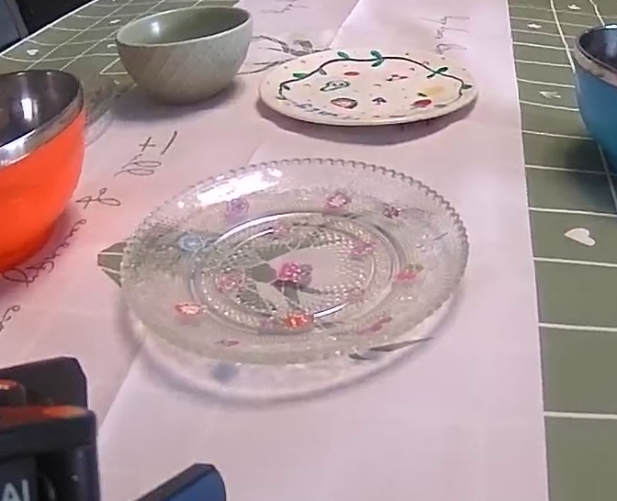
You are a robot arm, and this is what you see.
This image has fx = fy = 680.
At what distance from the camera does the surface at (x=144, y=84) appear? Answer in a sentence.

It's about 18.0 inches away.

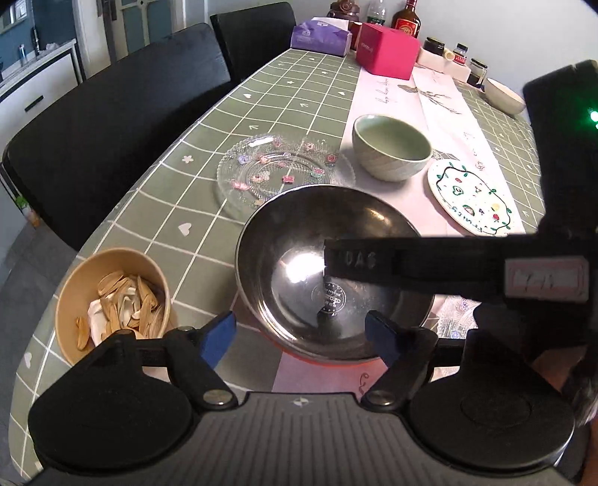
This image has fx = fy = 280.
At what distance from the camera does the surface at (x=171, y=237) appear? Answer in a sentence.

It's about 9.5 inches away.

